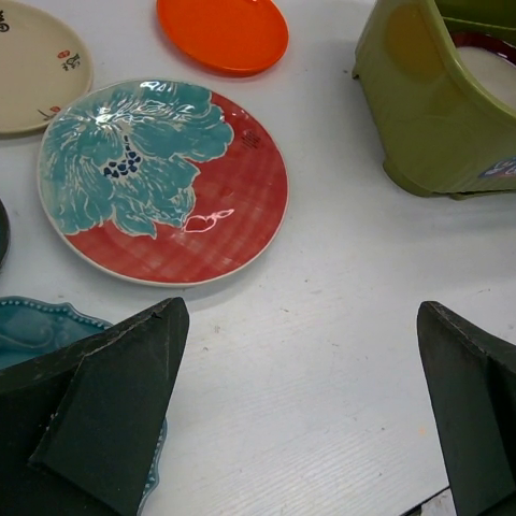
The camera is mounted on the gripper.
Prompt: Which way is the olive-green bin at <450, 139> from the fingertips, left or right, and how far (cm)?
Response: 13.4 cm right

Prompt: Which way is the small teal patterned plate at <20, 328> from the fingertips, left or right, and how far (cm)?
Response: 21.1 cm left

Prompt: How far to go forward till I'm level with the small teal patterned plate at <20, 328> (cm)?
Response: ~7.3 cm

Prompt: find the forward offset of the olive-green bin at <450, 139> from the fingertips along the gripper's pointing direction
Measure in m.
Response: ~0.267 m

